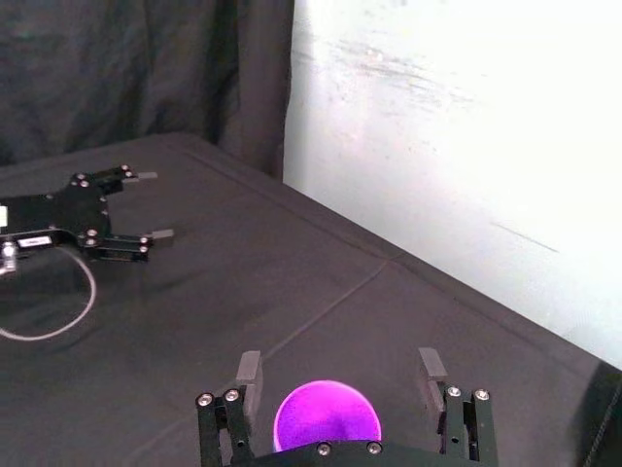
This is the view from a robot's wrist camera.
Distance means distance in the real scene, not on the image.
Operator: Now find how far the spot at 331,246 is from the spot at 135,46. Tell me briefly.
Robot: roughly 53.0 centimeters
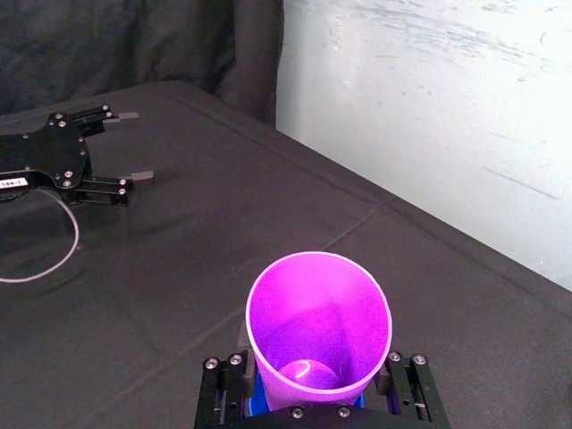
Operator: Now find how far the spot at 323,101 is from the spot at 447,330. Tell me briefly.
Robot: roughly 68.4 centimeters
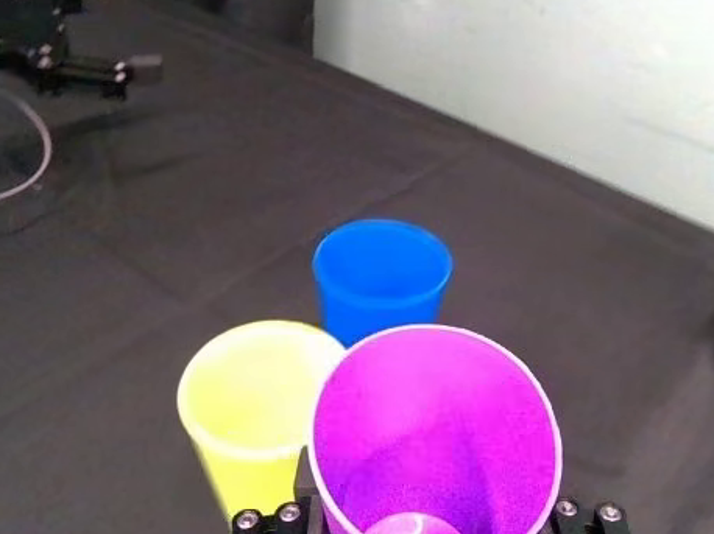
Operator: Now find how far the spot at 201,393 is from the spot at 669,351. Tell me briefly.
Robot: roughly 28.5 centimeters
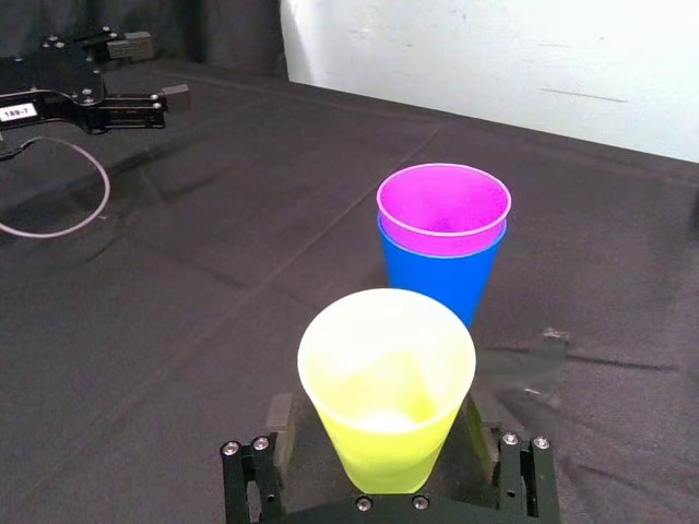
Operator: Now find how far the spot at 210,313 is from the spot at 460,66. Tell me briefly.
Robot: roughly 66.1 centimeters
